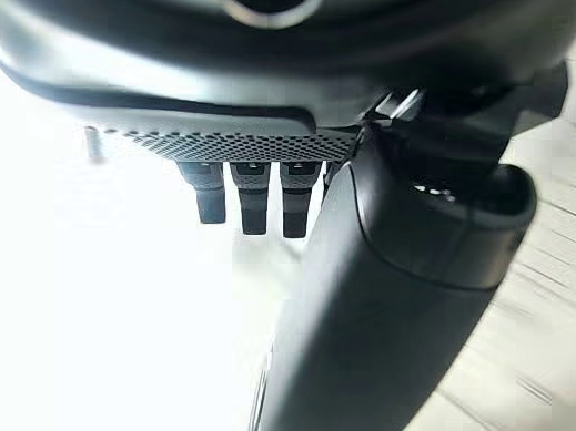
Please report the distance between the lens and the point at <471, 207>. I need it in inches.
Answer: About 2.2 inches
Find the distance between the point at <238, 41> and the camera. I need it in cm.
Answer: About 4.7 centimetres
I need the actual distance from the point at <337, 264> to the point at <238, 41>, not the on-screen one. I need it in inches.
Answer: About 1.7 inches
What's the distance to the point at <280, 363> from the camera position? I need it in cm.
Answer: About 8.8 centimetres
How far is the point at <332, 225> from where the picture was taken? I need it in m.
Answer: About 0.072 metres
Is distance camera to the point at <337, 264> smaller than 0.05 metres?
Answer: No
